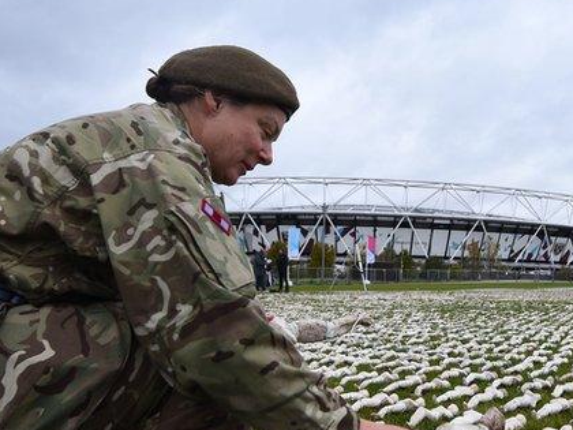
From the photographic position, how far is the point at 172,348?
5.94 feet

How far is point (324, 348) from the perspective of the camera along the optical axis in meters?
8.28

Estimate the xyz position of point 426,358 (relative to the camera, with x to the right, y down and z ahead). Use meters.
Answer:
(1.65, 1.70, 6.86)

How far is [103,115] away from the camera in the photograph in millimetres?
2296

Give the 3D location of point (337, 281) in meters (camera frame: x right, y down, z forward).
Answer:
(3.76, 4.75, 42.41)

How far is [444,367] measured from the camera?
6256 mm

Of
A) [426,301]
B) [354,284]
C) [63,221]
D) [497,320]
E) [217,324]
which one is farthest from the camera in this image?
[354,284]

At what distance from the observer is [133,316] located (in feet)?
6.16

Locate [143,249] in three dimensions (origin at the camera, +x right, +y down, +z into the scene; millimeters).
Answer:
(-391, 104, 1877)

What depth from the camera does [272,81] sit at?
2434 millimetres

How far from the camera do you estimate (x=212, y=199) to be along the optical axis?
2.04 m

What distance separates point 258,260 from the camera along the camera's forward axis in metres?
32.1

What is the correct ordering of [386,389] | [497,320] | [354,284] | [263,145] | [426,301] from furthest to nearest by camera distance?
[354,284], [426,301], [497,320], [386,389], [263,145]

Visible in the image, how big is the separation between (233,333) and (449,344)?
22.5 feet

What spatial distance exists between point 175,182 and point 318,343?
7529mm

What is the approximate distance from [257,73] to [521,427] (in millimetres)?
3010

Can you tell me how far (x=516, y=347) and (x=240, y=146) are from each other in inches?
250

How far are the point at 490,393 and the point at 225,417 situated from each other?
344 centimetres

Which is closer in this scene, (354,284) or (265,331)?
(265,331)

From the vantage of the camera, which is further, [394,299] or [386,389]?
[394,299]

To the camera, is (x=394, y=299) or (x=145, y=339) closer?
(x=145, y=339)

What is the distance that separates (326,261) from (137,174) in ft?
235

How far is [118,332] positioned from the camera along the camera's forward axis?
2129 millimetres
